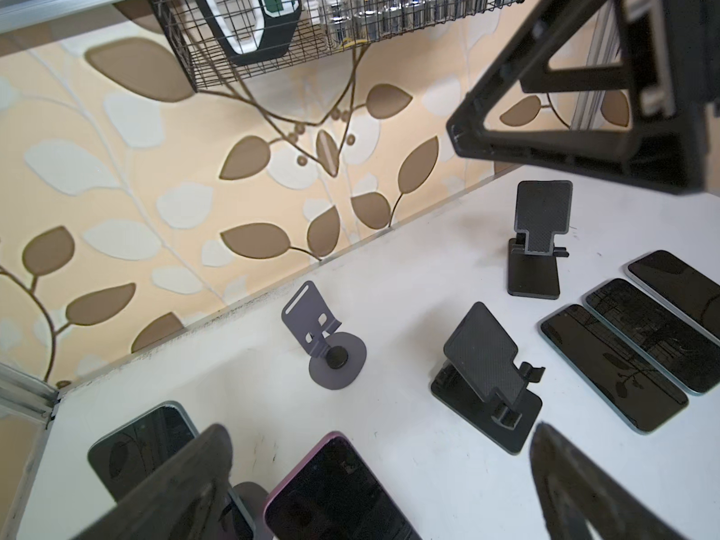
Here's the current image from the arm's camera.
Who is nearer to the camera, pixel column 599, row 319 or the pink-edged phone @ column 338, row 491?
the pink-edged phone @ column 338, row 491

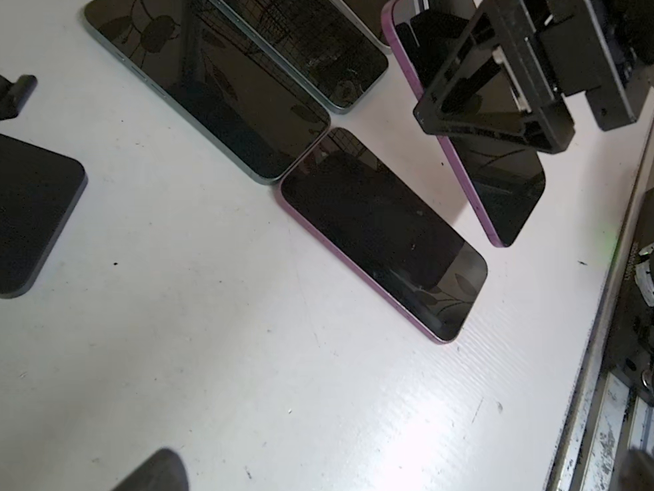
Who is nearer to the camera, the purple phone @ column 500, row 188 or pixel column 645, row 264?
the purple phone @ column 500, row 188

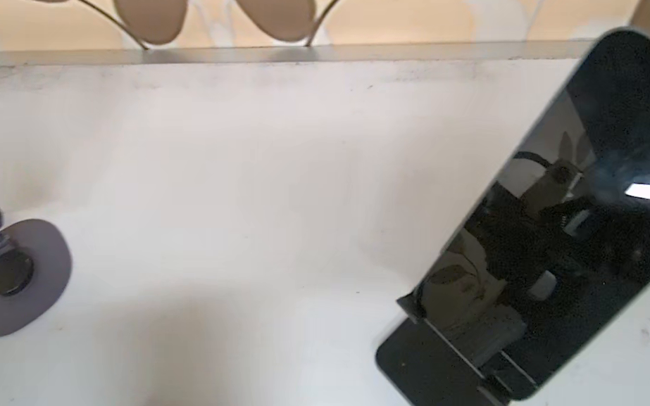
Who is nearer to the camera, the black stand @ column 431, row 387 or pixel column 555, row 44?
the black stand @ column 431, row 387

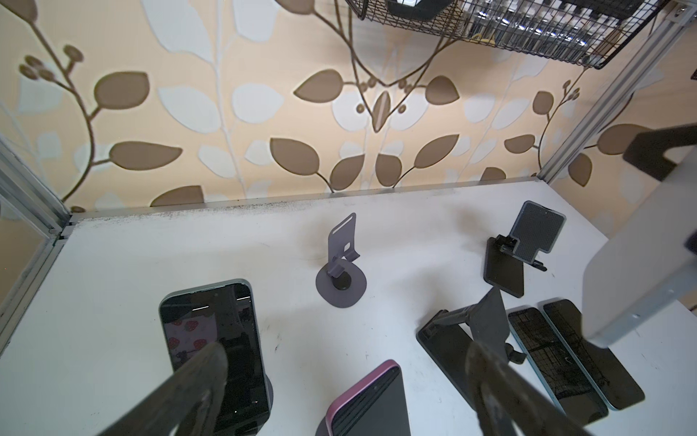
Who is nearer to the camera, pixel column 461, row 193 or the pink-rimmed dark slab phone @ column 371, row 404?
the pink-rimmed dark slab phone @ column 371, row 404

